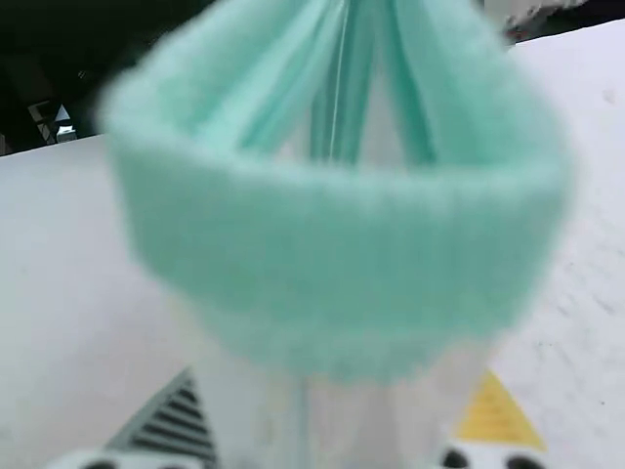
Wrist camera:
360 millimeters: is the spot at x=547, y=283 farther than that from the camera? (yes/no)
no
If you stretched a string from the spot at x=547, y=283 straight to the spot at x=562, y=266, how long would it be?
About 2.2 centimeters apart.
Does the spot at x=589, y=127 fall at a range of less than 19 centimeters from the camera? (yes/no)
no
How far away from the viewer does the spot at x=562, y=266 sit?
It's roughly 29.0 centimeters from the lens.
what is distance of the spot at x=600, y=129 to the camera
That's 40.7 centimeters.
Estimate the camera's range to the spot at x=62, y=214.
That's 34.9 centimeters.
